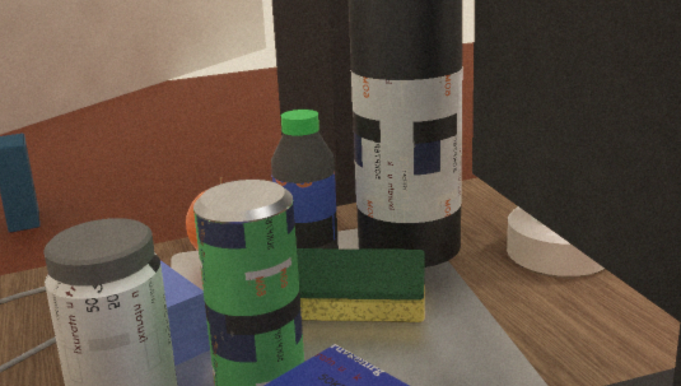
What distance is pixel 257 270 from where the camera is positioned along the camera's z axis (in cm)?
37.8

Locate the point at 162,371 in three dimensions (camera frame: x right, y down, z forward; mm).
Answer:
(-100, 100, 417)

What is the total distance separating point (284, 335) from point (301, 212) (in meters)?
0.20

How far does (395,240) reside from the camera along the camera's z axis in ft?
1.91

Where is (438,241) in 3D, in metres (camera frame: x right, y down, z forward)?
(0.079, 0.039, 0.584)

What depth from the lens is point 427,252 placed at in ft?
1.92

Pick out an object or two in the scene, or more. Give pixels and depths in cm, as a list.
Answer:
- can [248, 284]: 38.0 cm
- jar [111, 326]: 38.6 cm
- bottle [406, 71]: 52.8 cm

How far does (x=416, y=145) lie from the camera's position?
1.801ft

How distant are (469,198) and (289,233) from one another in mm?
368

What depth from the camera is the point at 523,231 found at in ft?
1.86

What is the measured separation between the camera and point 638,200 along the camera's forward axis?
0.36m

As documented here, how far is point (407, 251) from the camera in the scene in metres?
0.56

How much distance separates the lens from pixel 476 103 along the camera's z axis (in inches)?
20.53
